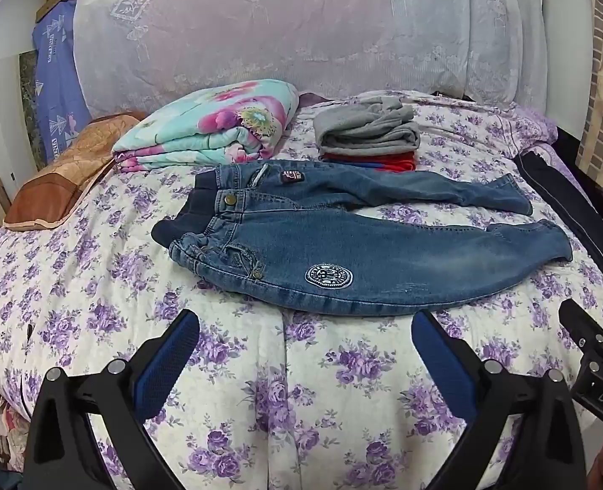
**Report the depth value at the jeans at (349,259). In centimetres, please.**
31.8

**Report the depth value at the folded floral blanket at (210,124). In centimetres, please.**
48.2

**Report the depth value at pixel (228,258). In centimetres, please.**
28.8

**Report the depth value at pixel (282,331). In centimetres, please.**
24.6

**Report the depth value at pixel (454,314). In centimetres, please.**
25.0

